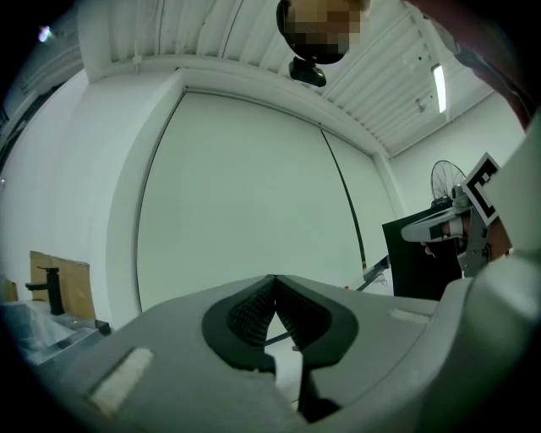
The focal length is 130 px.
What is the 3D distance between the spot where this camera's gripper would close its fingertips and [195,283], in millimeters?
605

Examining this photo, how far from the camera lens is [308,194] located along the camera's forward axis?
39.32 inches

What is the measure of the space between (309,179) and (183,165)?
0.960 meters

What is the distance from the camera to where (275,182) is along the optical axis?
0.893 meters

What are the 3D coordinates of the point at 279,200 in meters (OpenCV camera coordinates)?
(0.057, -0.109, 0.858)

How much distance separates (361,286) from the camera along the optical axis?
43.41 inches

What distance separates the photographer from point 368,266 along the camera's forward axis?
1109 millimetres

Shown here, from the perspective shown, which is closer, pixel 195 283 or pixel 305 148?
pixel 195 283

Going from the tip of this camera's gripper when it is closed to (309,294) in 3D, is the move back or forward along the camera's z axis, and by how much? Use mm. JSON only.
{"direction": "back", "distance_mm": 36}

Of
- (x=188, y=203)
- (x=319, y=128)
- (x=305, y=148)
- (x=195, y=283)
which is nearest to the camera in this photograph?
(x=195, y=283)

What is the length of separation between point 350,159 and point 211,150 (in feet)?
6.116

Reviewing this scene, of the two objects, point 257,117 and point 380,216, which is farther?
point 380,216

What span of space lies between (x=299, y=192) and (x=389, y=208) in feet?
7.313

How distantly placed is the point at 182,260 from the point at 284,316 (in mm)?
621

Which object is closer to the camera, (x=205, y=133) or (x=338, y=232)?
(x=205, y=133)

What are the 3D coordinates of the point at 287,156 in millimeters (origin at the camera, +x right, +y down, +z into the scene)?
(145, -519, 1038)

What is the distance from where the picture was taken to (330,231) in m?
0.989

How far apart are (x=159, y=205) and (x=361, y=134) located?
2.962m

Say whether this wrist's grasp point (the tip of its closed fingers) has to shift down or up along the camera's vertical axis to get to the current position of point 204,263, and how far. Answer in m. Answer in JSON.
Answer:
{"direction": "down", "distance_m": 0.177}

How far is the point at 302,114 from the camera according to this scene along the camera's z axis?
4.609ft

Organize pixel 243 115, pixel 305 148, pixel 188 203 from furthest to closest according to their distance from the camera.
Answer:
pixel 305 148, pixel 243 115, pixel 188 203

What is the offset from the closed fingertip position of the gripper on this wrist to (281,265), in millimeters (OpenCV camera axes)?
(56, 243, 614)

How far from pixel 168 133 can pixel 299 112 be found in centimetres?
151.3

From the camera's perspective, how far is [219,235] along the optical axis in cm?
63.1

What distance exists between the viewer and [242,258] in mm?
645

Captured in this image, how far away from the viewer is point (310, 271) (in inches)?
31.51

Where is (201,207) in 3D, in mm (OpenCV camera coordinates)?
(-370, -45, 632)
